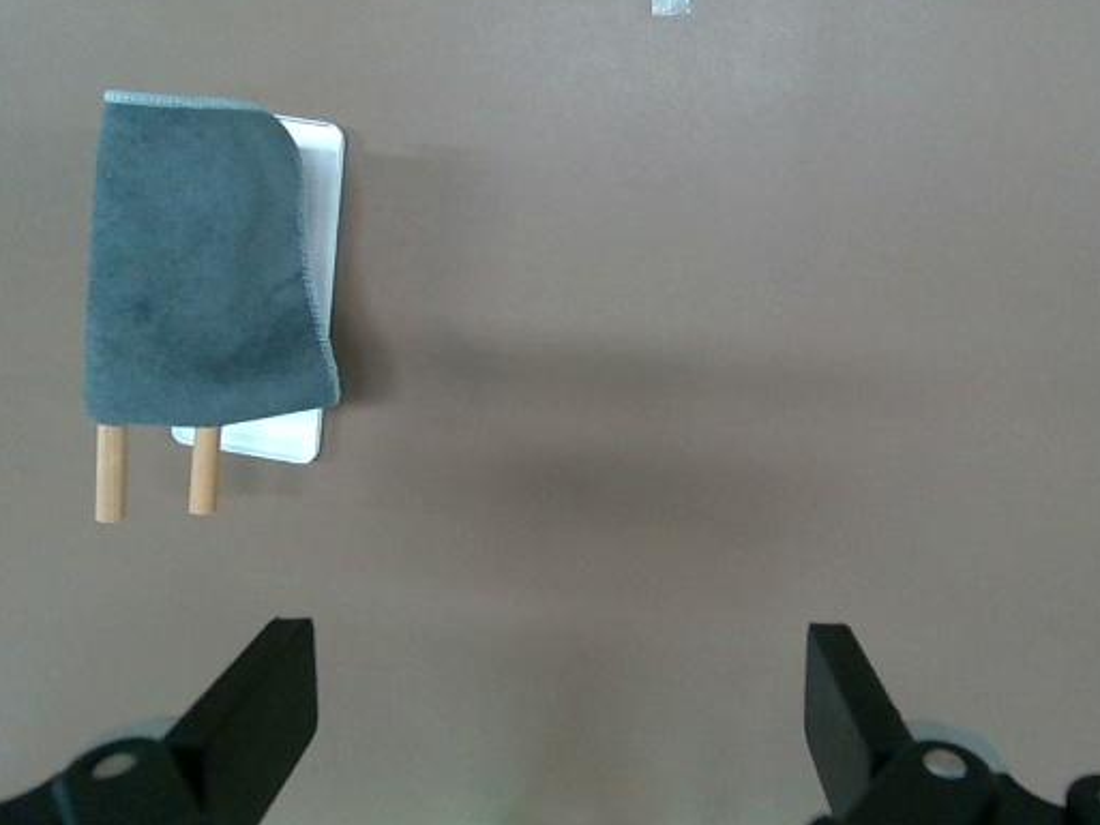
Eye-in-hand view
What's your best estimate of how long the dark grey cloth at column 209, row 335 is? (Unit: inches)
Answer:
approximately 7.1 in
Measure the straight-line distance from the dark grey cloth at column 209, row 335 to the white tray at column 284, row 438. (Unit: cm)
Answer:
approximately 13.7 cm
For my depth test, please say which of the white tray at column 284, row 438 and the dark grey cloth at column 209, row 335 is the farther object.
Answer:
the white tray
